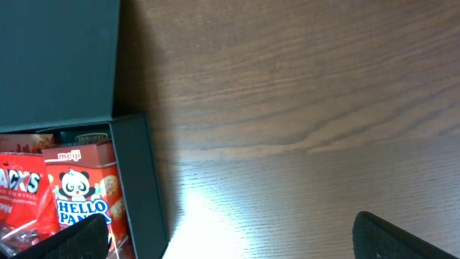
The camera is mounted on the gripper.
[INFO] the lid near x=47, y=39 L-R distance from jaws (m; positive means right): -0.19
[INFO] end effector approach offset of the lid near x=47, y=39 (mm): 207
